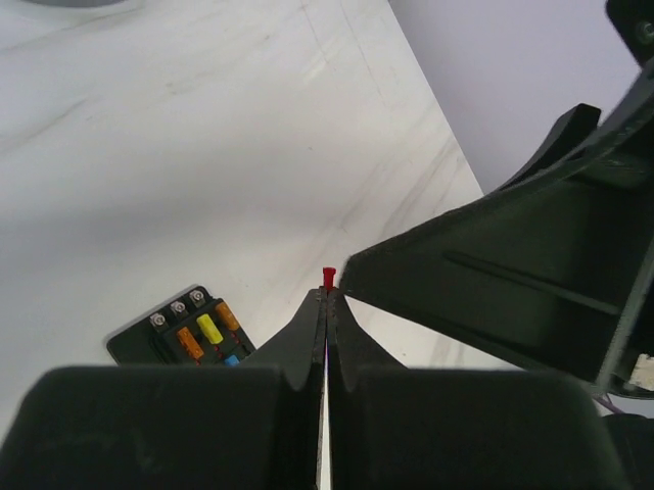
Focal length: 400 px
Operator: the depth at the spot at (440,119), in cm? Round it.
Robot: I'd say 65 cm.
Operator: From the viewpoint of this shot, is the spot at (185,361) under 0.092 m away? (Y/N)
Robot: N
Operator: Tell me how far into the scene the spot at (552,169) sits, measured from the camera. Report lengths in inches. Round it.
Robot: Roughly 5 in from the viewpoint.
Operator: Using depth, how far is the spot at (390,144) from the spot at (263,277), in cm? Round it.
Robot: Close to 29 cm.
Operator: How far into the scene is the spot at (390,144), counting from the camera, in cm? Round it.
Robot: I'd estimate 51 cm.
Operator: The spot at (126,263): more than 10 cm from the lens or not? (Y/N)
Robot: Y
